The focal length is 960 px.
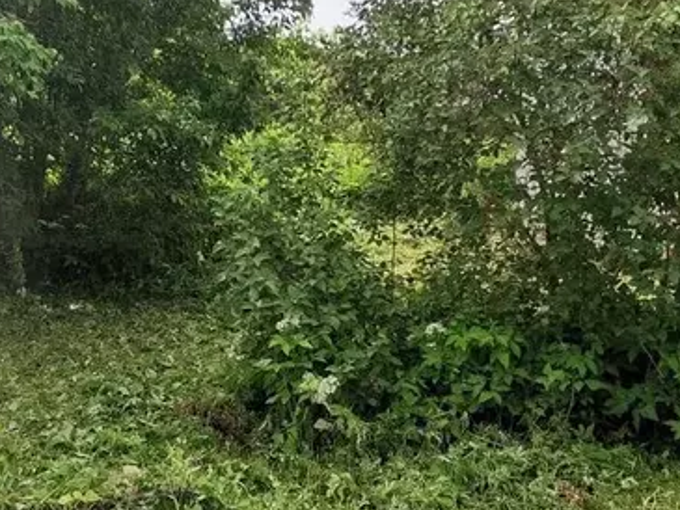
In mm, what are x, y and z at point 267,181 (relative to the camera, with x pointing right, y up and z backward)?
(-417, 411, -5333)

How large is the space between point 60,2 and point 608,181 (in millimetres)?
3162

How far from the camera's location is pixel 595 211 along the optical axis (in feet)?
14.8

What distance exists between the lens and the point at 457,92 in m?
4.62

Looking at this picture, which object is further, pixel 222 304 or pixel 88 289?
pixel 88 289

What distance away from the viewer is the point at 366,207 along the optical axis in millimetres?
5188

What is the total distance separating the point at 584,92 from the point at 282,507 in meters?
2.22

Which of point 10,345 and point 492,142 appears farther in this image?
point 10,345

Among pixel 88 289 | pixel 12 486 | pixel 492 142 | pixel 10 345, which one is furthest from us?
pixel 88 289

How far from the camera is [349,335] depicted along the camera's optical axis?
4923mm

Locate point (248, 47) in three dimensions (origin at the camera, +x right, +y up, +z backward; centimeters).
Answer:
(-84, 187, -856)

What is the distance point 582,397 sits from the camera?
4.79 meters

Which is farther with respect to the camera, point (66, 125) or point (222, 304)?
point (66, 125)

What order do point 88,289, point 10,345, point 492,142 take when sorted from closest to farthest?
point 492,142, point 10,345, point 88,289

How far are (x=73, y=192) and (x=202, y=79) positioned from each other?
1565mm

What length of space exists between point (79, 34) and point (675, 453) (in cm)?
492

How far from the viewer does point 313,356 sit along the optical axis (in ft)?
15.5

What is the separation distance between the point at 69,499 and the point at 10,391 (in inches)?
84.5

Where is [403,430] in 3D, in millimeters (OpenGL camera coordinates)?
(282, -821, -4551)

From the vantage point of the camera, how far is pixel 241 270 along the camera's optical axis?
500 cm

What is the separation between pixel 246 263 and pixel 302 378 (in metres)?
0.74

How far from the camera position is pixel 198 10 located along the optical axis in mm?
7868

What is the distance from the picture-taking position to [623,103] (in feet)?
14.4
